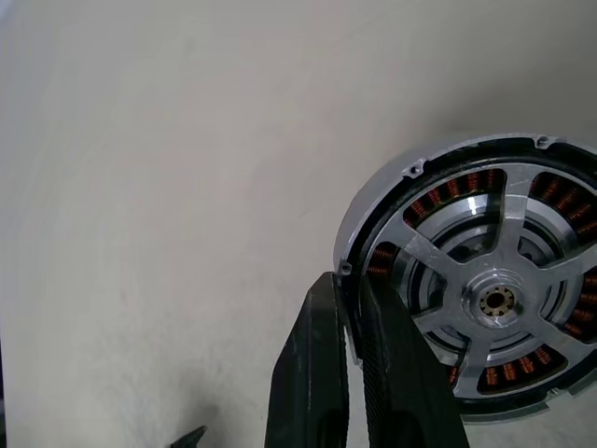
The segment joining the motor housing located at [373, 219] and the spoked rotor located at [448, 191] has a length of 2 centimetres.
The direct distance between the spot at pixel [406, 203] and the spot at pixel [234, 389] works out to 21 centimetres.
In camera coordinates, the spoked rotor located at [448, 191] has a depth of 9 centimetres.
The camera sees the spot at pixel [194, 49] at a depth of 26 centimetres.
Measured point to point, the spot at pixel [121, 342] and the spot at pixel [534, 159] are 34 centimetres apart.
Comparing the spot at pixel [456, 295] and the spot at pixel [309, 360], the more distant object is the spot at pixel [456, 295].
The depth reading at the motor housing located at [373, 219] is 9 centimetres.
